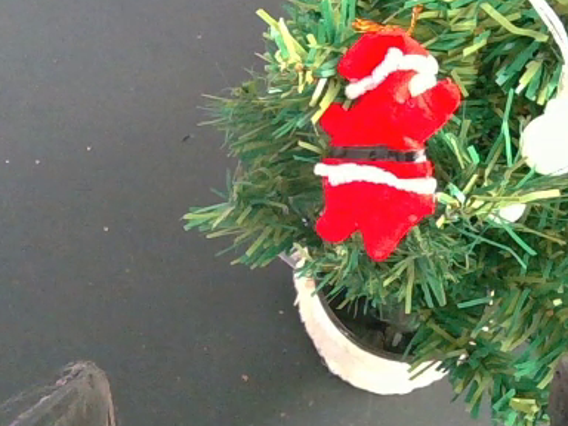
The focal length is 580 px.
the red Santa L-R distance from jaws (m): right 0.01
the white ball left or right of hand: right
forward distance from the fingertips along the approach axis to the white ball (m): 0.06
